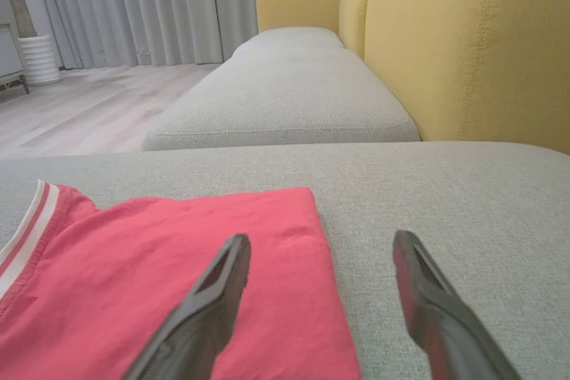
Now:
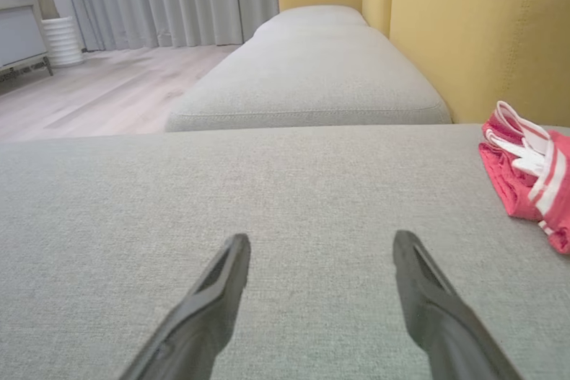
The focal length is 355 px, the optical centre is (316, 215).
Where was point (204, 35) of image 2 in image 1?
[184, 54]
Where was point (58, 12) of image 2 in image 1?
[35, 31]
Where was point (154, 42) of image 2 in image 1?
[134, 61]
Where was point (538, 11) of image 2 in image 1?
[493, 38]
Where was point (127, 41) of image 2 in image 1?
[106, 59]
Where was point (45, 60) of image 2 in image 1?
[21, 78]
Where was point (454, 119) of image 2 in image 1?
[422, 136]
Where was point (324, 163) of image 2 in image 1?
[293, 179]
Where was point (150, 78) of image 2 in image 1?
[129, 96]
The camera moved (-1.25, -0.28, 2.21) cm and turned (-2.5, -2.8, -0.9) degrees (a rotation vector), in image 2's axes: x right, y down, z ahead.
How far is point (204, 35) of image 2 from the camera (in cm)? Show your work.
Same point in image 1: (184, 54)
Lens distortion: small
Without the rotation = (184, 54) rotated by (2.5, 2.8, 0.9) degrees = (204, 36)
Disparity in y = 36 - 35 = 1 px, too small to triangulate
Depth by eye ~ 350.2 cm
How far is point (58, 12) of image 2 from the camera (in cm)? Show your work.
Same point in image 1: (35, 31)
Lens distortion: too large to triangulate
Depth by eye ~ 299.3 cm
